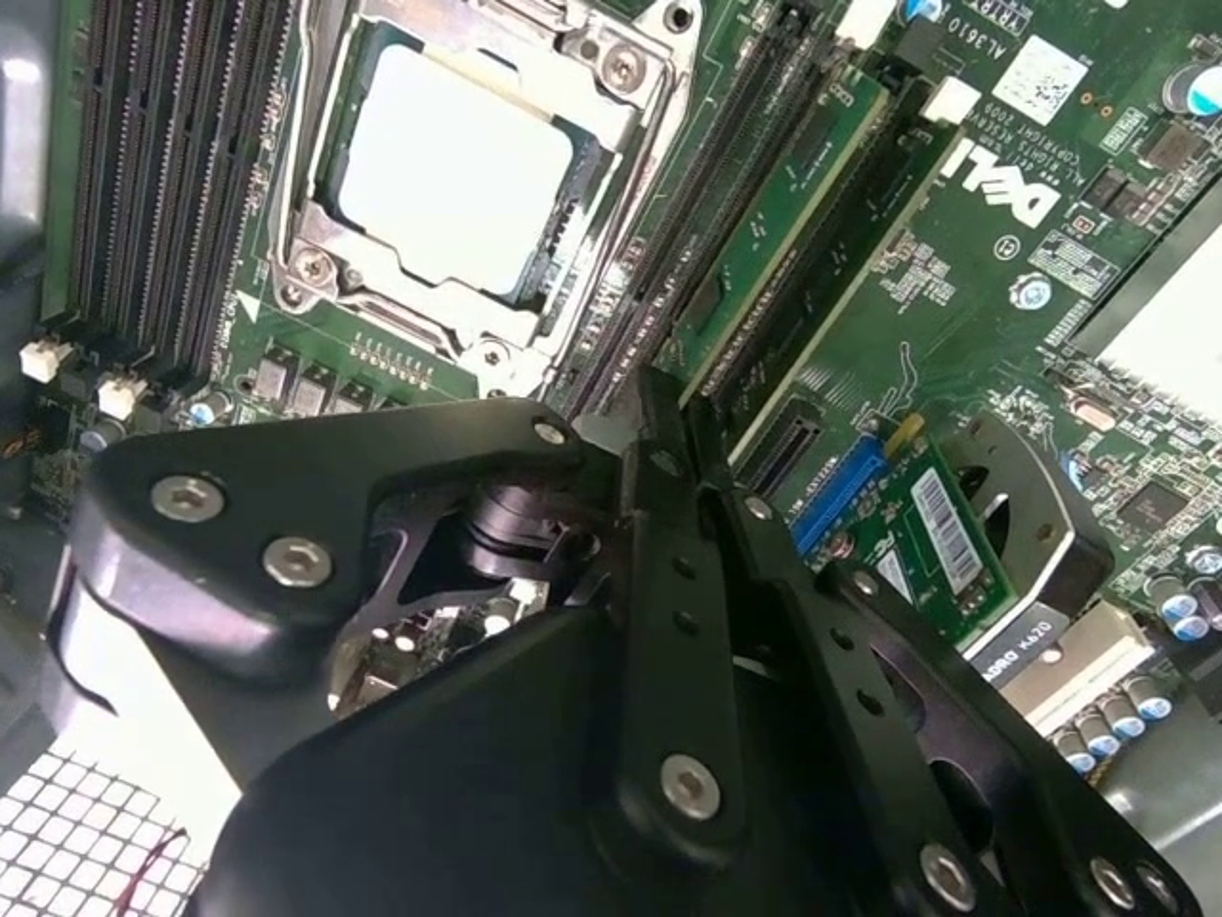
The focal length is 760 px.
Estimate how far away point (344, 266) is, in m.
0.174
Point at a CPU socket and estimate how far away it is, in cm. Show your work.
Pixel: (478, 144)
Endpoints: (286, 152), (637, 204)
Size in the image = √((637 - 286)² + (204 - 152)²) = 355 px
True size ≈ 7.8 cm
Depth = focal length · true size / size in the image = 760 · 7.8 / 355 = 16.7 cm
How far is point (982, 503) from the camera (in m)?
0.140
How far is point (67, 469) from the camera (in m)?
0.224
